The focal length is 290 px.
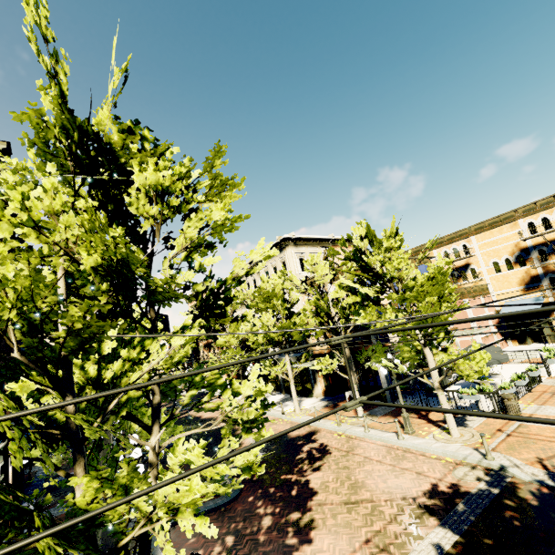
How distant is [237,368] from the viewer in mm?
27065

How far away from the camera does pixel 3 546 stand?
139 inches

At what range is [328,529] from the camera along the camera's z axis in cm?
871

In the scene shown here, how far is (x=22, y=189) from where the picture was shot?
3942 millimetres

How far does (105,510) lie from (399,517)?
1024cm

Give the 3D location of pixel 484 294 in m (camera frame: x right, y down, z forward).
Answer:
(19.74, 1.64, 28.05)

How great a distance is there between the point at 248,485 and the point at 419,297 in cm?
1057

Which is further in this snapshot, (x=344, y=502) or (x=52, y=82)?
(x=344, y=502)

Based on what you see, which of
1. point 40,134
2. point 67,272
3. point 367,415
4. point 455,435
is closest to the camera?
point 40,134

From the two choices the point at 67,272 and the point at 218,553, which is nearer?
the point at 67,272

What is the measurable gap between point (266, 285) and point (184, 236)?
17.3 metres

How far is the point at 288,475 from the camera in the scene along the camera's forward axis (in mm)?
12496

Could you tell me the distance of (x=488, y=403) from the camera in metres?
14.5

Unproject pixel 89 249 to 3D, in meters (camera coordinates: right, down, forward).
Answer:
(-3.33, -0.50, 5.14)

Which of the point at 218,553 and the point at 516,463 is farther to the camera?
the point at 516,463

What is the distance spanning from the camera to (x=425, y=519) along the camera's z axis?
8.39 m

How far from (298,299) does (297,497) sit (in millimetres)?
14679

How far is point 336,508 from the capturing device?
9.65 m

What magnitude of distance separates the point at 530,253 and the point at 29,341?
1334 inches

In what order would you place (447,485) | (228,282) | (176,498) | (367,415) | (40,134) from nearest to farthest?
(176,498) < (40,134) < (228,282) < (447,485) < (367,415)

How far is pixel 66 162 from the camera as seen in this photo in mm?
5042

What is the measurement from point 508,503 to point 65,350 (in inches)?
462

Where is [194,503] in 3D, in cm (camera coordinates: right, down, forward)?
(-114, 309, 403)
